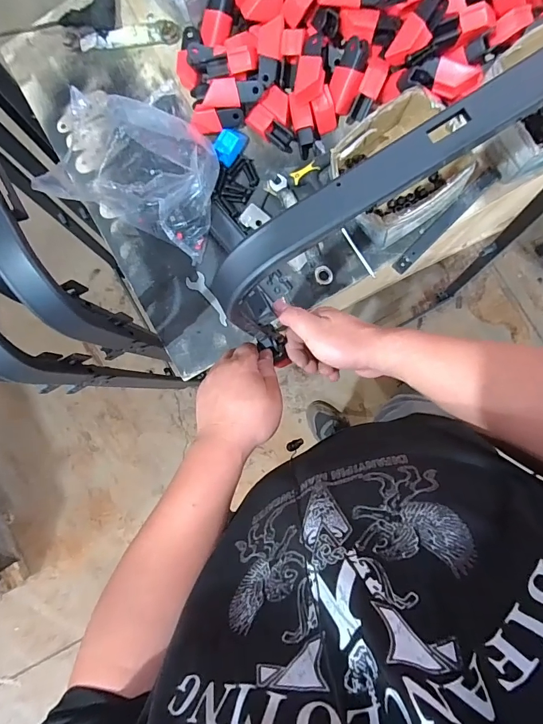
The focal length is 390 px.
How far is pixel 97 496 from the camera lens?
4.775 feet

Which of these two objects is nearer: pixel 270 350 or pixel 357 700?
pixel 357 700

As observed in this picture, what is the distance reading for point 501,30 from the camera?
1.759ft

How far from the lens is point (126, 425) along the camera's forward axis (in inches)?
57.10

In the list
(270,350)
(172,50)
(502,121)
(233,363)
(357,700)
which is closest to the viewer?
(357,700)

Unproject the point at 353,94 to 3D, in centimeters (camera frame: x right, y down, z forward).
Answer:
(11.6, -38.0, 56.0)

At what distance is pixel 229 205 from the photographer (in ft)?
1.975

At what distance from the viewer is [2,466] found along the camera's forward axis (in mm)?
1562

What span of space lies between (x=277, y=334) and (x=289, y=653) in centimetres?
30.6

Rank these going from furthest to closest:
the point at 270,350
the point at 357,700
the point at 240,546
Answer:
the point at 270,350
the point at 240,546
the point at 357,700

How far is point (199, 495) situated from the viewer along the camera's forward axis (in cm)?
36.3

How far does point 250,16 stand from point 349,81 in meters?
0.168

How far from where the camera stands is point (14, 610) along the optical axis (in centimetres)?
148.2

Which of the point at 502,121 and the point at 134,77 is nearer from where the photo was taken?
the point at 502,121

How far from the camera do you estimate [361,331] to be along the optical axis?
1.304ft

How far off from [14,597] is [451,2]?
2.029 m

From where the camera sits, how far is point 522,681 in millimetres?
161

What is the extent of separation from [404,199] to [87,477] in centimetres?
141.8

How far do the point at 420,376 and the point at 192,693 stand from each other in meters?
0.296

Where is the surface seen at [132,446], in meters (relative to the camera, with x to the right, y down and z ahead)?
(-0.509, 0.309, 1.441)

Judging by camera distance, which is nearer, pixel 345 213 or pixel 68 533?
pixel 345 213

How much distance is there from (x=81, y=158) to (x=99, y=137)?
46 millimetres

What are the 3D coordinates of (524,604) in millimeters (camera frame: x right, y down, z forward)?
(118, 113, 184)
